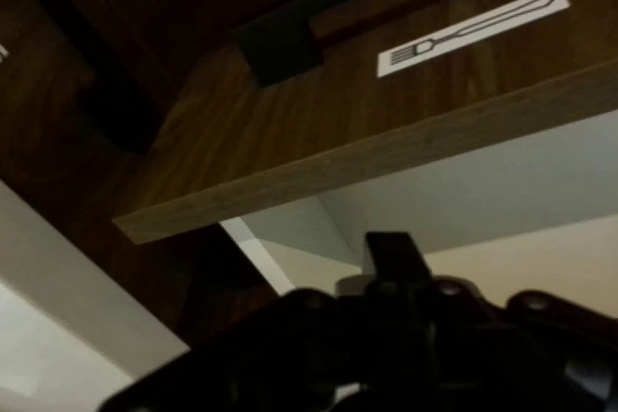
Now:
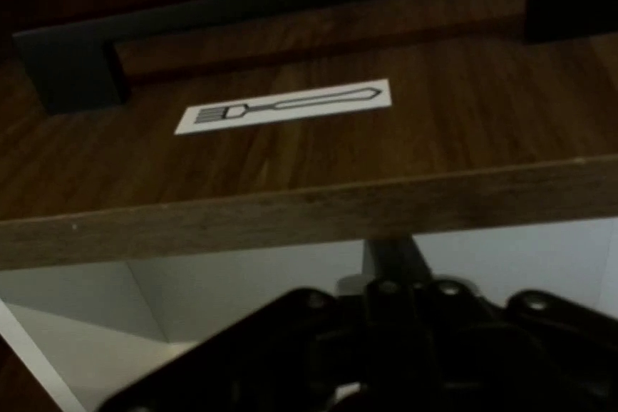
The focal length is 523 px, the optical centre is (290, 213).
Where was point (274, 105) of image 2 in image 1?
[457, 33]
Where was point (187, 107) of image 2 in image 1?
[378, 54]
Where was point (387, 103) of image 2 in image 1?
[565, 5]
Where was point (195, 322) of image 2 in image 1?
hidden
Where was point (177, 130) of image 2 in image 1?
[379, 73]
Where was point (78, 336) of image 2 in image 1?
[305, 264]
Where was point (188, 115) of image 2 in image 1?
[382, 60]
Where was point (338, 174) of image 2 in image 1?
[539, 74]
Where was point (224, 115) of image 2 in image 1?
[415, 52]
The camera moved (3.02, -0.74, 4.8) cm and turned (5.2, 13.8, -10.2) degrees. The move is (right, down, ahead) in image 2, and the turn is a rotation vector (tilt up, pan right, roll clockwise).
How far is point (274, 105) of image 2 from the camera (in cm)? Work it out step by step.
In image 1: (457, 33)
Lens distortion: small
Corrected for the turn = (457, 33) rotated by (-5.2, -13.8, 10.2) degrees = (347, 111)
Parallax in x = 347 − 274 = 73 px
Pixels from centre = 347 − 290 = 57 px
Depth = (focal length × move right − pixels from centre × move ahead) ÷ parallax = (523 × 3.02 − 57 × 4.8) ÷ 73 = (1579.46 − 273.6) ÷ 73 = 1305.86 ÷ 73 = 17.9 cm
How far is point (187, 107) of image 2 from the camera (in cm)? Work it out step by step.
In image 1: (378, 54)
Lens distortion: small
Corrected for the turn = (378, 54) rotated by (-5.2, -13.8, 10.2) degrees = (273, 113)
Parallax in x = 273 − 187 = 86 px
Pixels from centre = 273 − 290 = -17 px
Depth = (focal length × move right − pixels from centre × move ahead) ÷ parallax = (523 × 3.02 − (-17) × 4.8) ÷ 86 = (1579.46 − (-81.6)) ÷ 86 = 1661.06 ÷ 86 = 19.3 cm
